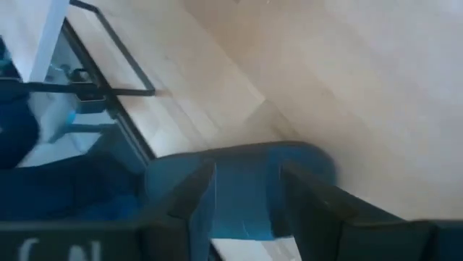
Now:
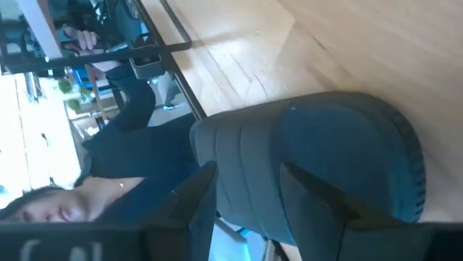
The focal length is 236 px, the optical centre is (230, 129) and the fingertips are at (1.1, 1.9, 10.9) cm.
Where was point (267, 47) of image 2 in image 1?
[239, 110]
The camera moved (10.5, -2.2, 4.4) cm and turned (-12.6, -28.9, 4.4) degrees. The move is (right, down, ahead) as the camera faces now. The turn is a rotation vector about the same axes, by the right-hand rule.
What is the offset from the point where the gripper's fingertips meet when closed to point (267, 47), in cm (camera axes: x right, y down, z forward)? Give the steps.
Match in image 1: (239, 110)
Lens distortion: small
With the camera's turn undone = (239, 110) rotated by (12.6, 28.9, -4.4) degrees = (372, 41)
Shift in x = 372 − 267 = 105 px
Pixels from centre = 372 − 230 = 142 px
Depth = (focal length × move right − pixels from centre × move ahead) ÷ shift = (236 × 10.5 − 142 × 4.4) ÷ 105 = (2478 − 624.8) ÷ 105 = 1853.2 ÷ 105 = 17.6 cm
Right of the camera = (x − centre x) × depth ÷ focal length = (267 − 230) × 17.6 ÷ 236 = 2.8 cm
Down from the camera = (y − centre y) × depth ÷ focal length = (47 − 129) × 17.6 ÷ 236 = -6.1 cm
Offset = (right, down, depth) − fingertips = (2.8, -6.1, 17.6) − (1.1, 1.9, 10.9) = (1.7, -8.0, 6.7) cm
Would closing now pinch that exact spot? no
